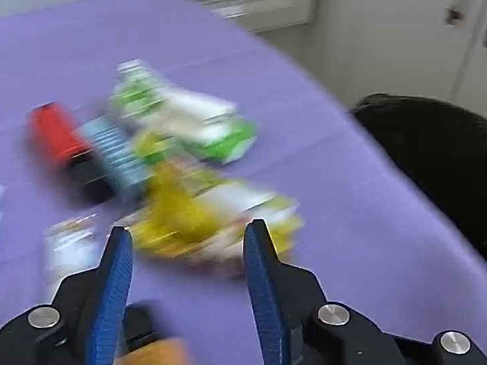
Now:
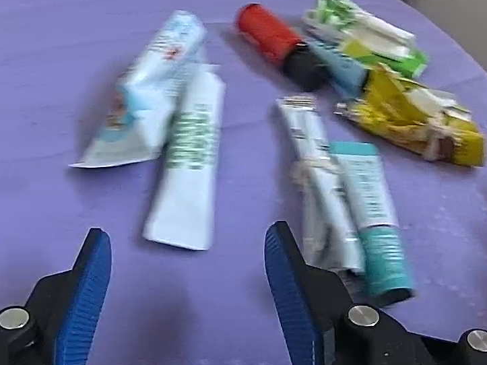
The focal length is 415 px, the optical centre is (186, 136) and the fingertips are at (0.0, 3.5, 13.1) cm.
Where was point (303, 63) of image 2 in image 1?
[83, 176]
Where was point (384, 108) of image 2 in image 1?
[169, 222]
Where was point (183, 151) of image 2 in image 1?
out of view
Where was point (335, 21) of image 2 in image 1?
[135, 107]
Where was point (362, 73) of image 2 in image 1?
[147, 178]
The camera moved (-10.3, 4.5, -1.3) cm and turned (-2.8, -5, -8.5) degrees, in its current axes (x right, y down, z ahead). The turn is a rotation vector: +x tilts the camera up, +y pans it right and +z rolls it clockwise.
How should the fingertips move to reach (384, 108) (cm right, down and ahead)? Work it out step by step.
Same point in image 1: (169, 222)
Lens distortion: too large to triangulate
Depth by eye ≈ 20.0 cm
Right of the camera ≈ 10.4 cm
Down from the camera ≈ -1.4 cm
From the fingertips = (right, down, depth) - fingertips = (10.4, -1.4, 20.0) - (0.0, 3.5, 13.1) = (10.4, -4.9, 6.9) cm
Would closing now pinch that exact spot? no
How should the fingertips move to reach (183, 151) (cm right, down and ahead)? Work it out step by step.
Same point in image 1: out of view, so can't triangulate
Depth by eye ≈ 17.7 cm
Right of the camera = (x - centre x) × depth / focal length = (183 - 186) × 17.7 / 415 = -0.1 cm
Down from the camera = (y - centre y) × depth / focal length = (151 - 136) × 17.7 / 415 = 0.6 cm
From the fingertips = (right, down, depth) - fingertips = (-0.1, 0.6, 17.7) - (0.0, 3.5, 13.1) = (-0.1, -2.9, 4.6) cm
Would closing now pinch that exact spot? no
